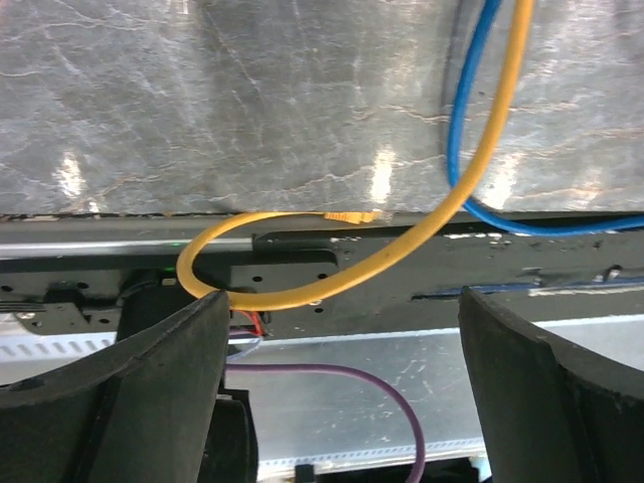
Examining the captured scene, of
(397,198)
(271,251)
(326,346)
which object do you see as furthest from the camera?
(326,346)

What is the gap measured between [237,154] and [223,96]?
0.102ft

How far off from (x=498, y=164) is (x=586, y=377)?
7.00 inches

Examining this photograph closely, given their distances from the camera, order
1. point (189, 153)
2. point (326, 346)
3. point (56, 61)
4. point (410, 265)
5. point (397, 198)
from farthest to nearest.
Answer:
point (326, 346) → point (410, 265) → point (397, 198) → point (189, 153) → point (56, 61)

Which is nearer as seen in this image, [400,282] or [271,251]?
[271,251]

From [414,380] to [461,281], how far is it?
0.17 m

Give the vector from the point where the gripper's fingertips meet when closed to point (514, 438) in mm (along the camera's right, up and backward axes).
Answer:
(37, -27, 52)

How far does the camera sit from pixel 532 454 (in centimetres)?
8.8

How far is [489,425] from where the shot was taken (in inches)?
4.50

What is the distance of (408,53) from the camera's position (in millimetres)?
178

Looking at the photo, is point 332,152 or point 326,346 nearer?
point 332,152

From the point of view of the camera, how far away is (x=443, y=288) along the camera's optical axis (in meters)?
0.31

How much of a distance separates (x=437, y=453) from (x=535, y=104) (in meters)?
0.64

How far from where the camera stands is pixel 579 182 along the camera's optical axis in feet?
0.81

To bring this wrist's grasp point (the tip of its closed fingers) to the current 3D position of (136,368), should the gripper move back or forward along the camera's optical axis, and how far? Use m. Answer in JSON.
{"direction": "back", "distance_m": 0.063}

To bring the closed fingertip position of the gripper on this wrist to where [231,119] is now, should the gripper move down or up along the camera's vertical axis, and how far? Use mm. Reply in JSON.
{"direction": "up", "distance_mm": 73}

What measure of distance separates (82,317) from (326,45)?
0.764ft

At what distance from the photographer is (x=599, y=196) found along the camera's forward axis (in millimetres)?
256

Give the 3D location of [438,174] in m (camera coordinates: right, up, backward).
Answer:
(0.063, 0.036, -0.232)

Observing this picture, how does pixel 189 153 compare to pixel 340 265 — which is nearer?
pixel 189 153

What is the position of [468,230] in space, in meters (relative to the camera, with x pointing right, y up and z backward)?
(0.093, 0.007, -0.271)

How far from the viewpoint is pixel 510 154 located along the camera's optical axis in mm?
225

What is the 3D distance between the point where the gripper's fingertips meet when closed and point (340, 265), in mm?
133

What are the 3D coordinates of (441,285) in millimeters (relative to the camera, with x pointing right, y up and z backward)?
(86, -32, -310)

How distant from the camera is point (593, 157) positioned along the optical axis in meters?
0.23

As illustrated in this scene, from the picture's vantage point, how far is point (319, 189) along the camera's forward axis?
234mm
